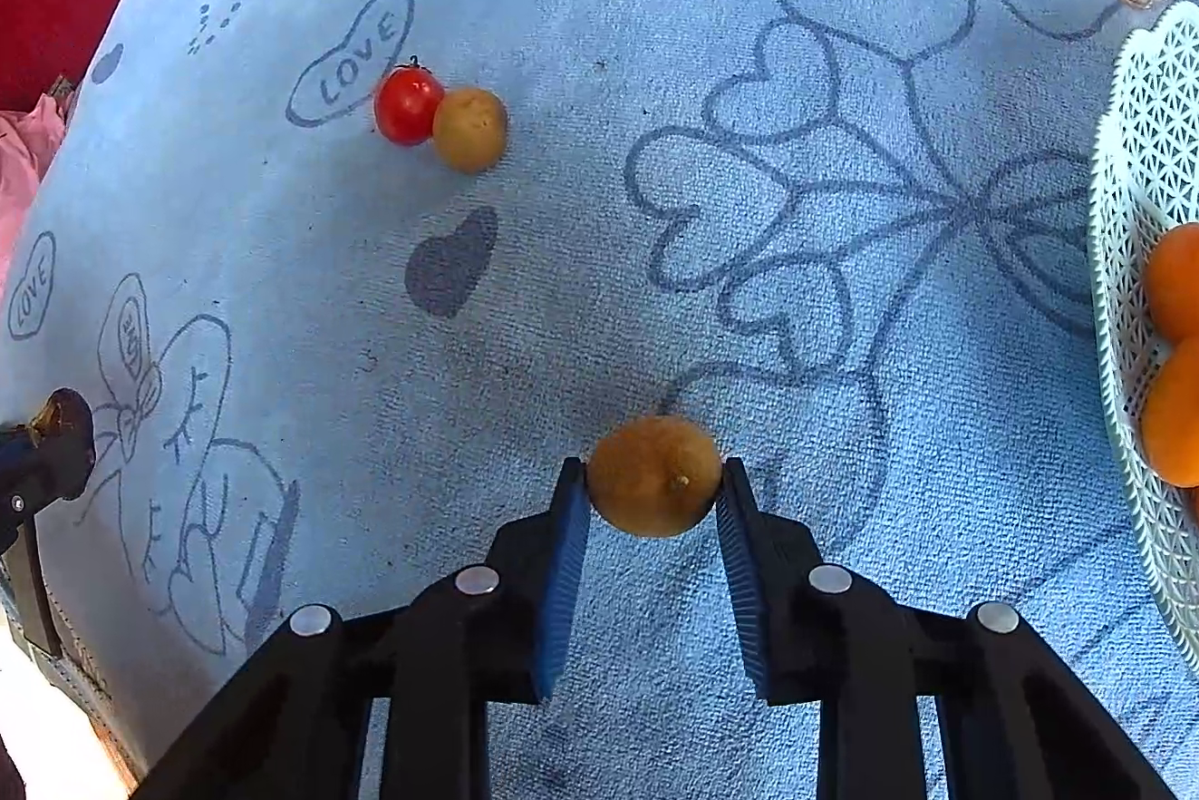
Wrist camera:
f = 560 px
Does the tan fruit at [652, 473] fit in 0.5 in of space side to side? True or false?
false

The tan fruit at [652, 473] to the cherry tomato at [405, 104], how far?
5.6 in

